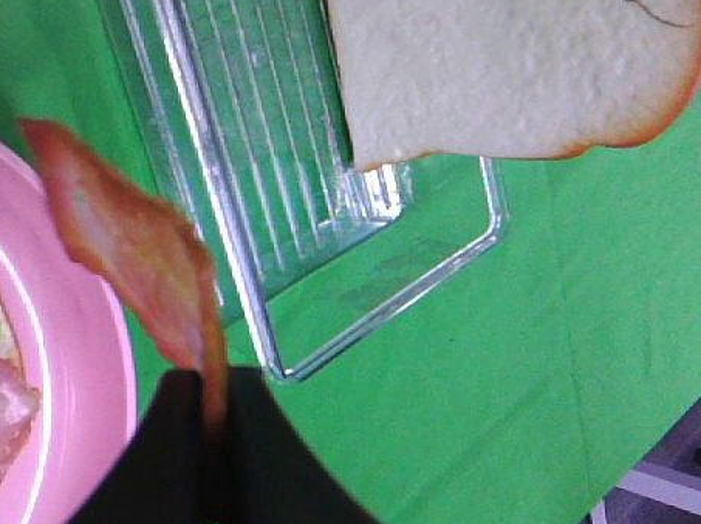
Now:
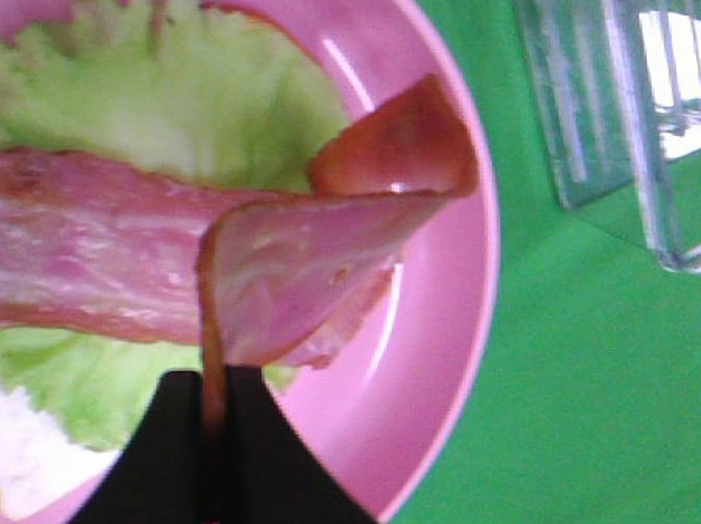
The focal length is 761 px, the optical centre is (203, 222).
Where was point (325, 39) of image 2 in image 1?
out of view
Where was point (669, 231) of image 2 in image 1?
[275, 353]
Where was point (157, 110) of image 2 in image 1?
out of view
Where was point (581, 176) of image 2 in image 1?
[221, 309]
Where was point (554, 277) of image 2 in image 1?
hidden
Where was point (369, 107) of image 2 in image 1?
[9, 265]
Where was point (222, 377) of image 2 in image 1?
on the gripper
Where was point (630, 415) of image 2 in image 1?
hidden
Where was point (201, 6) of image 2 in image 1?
out of view
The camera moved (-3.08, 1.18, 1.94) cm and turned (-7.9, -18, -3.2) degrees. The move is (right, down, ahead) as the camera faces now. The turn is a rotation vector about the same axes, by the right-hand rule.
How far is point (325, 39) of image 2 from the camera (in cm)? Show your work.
In image 1: out of view, so can't triangulate
Depth ≈ 20.5 cm
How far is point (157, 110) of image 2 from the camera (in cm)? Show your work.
In image 1: out of view, so can't triangulate
Depth ≈ 18.3 cm
